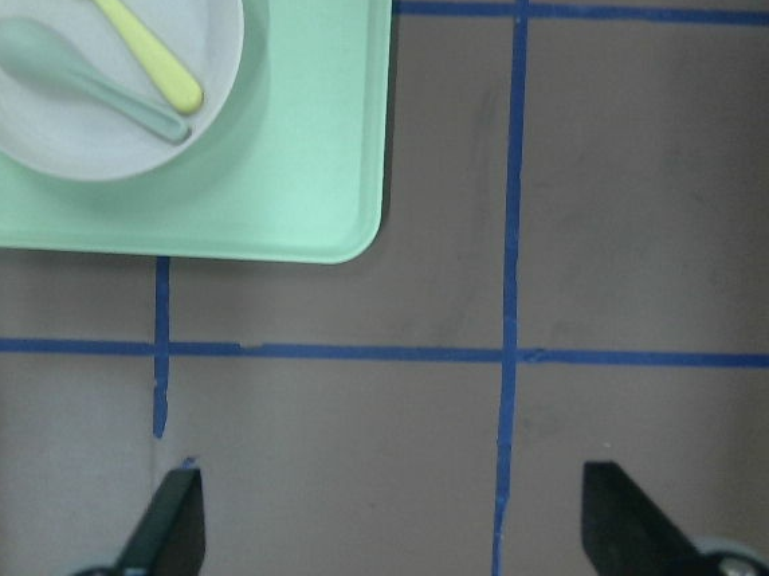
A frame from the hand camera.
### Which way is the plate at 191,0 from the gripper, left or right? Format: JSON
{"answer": "left"}

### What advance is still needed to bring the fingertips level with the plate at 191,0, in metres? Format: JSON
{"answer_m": 0.278}

